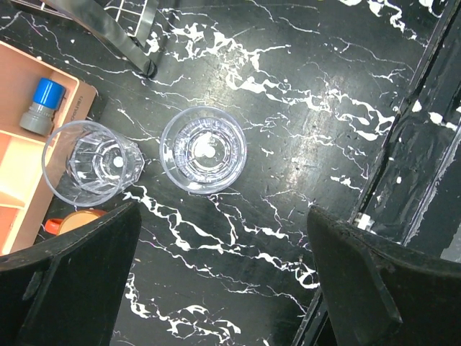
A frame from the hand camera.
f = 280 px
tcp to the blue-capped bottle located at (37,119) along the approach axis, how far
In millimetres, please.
The remaining forward travel before the fingers are even with the blue-capped bottle located at (37,119) is 179 millimetres.

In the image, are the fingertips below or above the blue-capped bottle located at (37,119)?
The fingertips appear below the blue-capped bottle located at (37,119) in the image.

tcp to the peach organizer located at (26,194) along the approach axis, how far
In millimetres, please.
The remaining forward travel before the fingers are even with the peach organizer located at (26,194) is 116 millimetres.

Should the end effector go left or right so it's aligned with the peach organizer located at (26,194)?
The lateral correction needed for the peach organizer located at (26,194) is to the left.

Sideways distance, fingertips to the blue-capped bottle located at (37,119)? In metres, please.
To line the gripper up with the blue-capped bottle located at (37,119), it needs to move 0.22 metres to the left.

